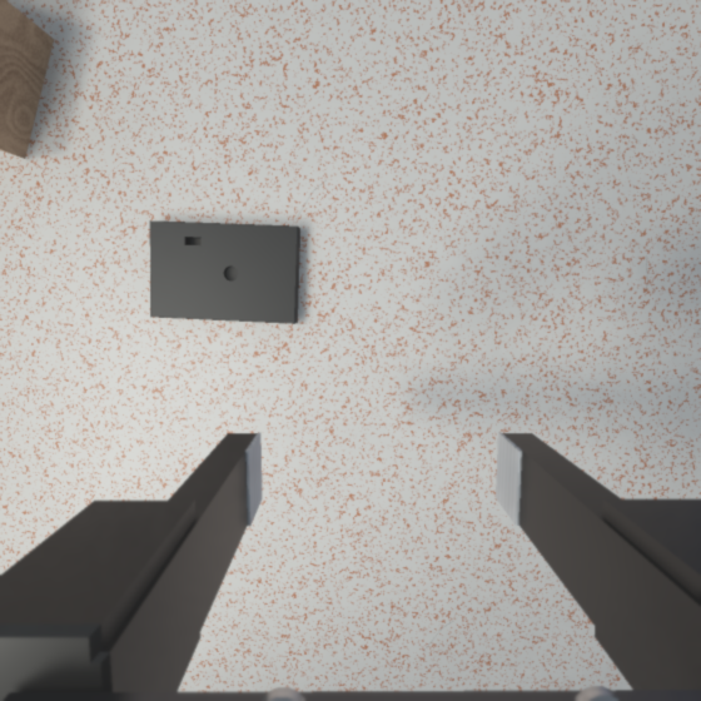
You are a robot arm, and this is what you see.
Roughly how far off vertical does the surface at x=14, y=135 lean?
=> 0°
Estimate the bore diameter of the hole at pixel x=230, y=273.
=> 0.8 centimetres
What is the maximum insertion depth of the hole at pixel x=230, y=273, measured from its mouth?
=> 0.4 centimetres
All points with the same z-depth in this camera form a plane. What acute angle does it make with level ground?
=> 7°
